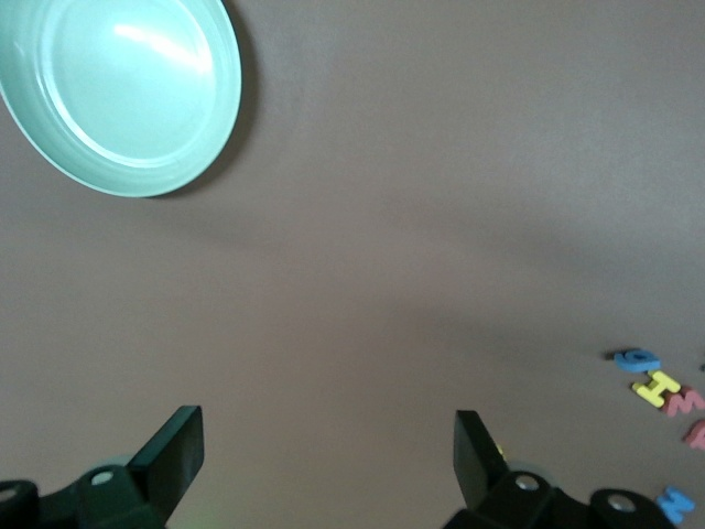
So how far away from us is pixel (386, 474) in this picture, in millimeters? 469
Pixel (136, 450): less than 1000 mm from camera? Yes.
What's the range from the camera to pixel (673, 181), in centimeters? 36
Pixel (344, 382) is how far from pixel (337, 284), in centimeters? 11
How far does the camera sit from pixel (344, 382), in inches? 17
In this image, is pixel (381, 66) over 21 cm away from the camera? Yes.
